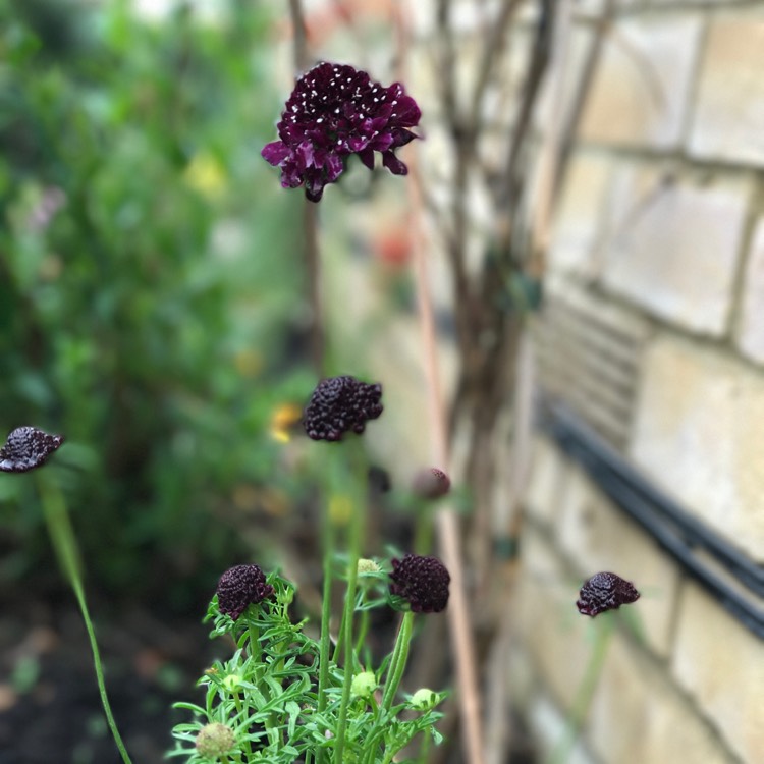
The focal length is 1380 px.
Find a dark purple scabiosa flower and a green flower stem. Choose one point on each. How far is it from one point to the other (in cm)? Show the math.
Dark purple scabiosa flower: pixel (340, 127), depth ≈ 49.1 cm
Green flower stem: pixel (398, 660), depth ≈ 52.2 cm
Gap in the image plane ≈ 19.7 cm
Depth gap = 52.2 − 49.1 = 3.1 cm
Total distance = √(gap in the image plane² + depth gap²) = √(19.7² + 3.1²) = 19.9 cm
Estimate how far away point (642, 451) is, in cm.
75.4
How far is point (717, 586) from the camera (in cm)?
65.3
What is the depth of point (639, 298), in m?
0.768
